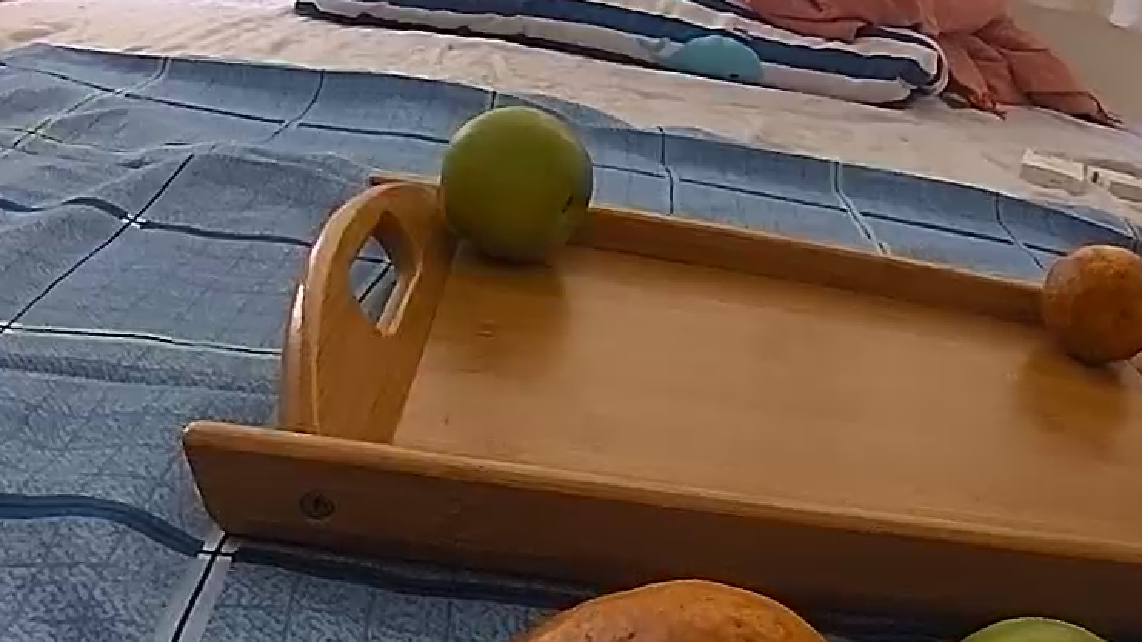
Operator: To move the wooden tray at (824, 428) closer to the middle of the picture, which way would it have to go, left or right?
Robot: left
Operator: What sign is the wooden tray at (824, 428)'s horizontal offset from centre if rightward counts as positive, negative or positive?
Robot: positive
